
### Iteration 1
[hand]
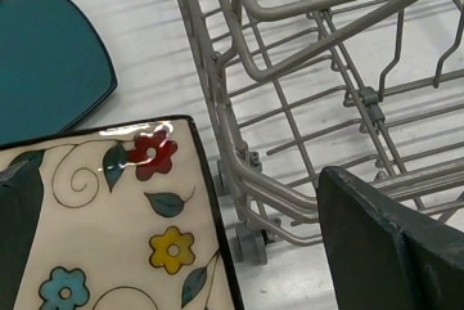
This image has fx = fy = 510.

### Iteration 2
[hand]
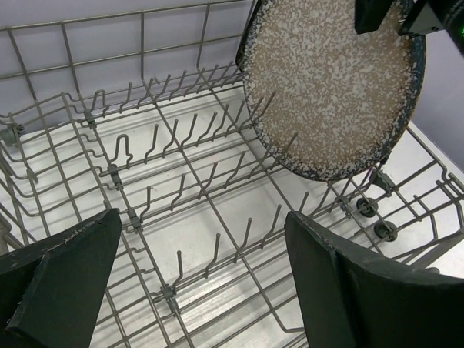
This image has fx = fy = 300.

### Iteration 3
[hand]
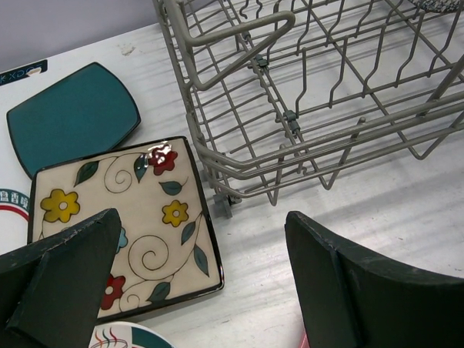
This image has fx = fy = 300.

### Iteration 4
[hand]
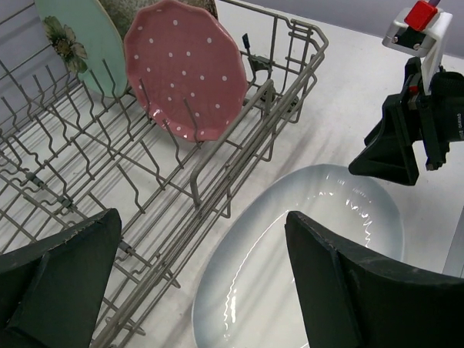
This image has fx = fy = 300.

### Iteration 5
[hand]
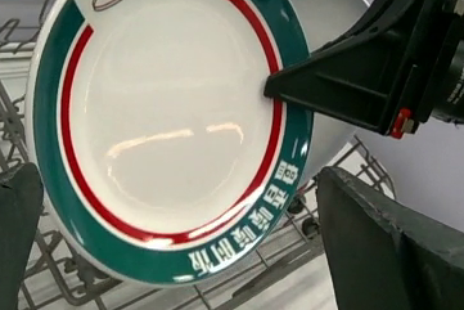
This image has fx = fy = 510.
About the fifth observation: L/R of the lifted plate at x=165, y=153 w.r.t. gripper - Left
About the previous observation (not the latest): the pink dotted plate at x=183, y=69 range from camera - 41.6 centimeters
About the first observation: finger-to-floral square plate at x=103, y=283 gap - 22.6 centimeters
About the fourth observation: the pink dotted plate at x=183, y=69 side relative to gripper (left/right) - Left
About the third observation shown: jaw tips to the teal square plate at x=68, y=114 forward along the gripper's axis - 28.7 centimeters
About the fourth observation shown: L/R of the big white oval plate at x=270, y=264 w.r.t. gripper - Right
